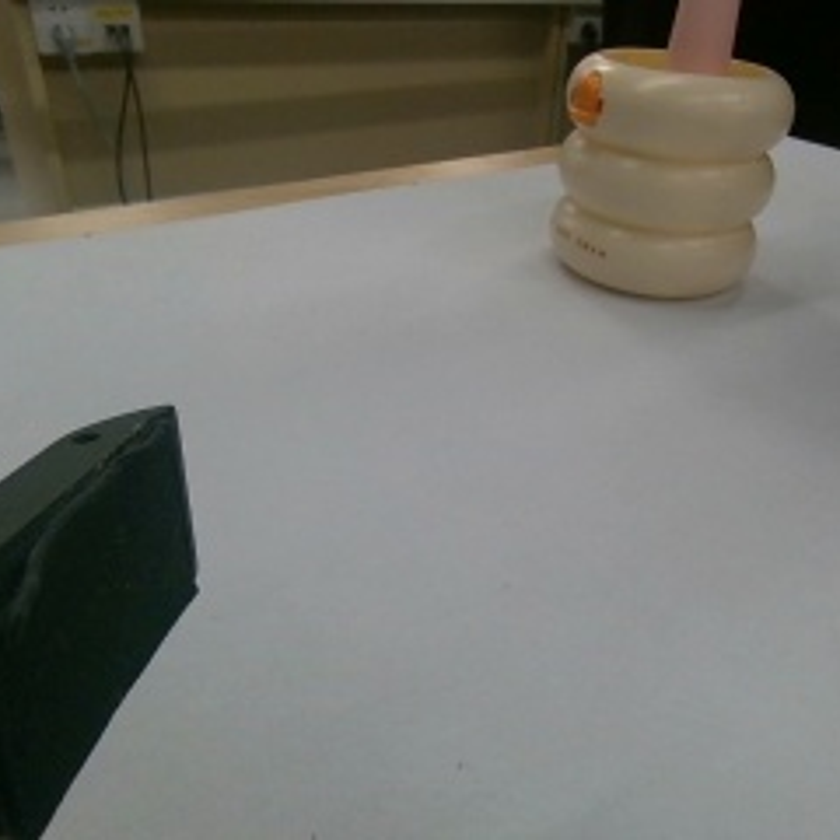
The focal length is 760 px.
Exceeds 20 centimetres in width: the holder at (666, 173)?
no

